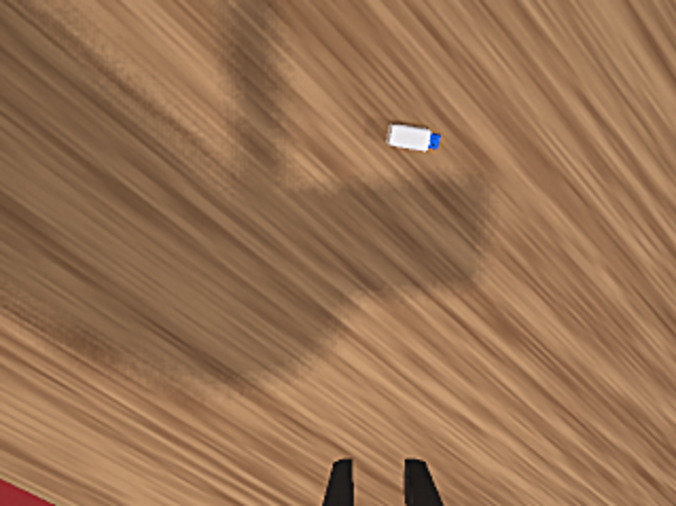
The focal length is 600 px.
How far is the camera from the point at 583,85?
1.173 feet

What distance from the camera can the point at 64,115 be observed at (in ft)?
0.980

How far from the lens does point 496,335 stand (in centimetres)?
39.3

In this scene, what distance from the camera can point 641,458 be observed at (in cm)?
45.8

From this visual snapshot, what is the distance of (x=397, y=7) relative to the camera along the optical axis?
1.053 feet

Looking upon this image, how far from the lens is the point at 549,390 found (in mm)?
417

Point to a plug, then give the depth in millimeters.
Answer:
(412, 138), 334 millimeters

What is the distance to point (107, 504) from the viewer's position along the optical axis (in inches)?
14.28

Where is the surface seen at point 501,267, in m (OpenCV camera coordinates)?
(0.103, 0.011, 0.379)

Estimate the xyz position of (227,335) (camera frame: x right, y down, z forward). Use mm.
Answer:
(-64, 49, 350)

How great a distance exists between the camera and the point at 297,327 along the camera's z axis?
35.9 centimetres
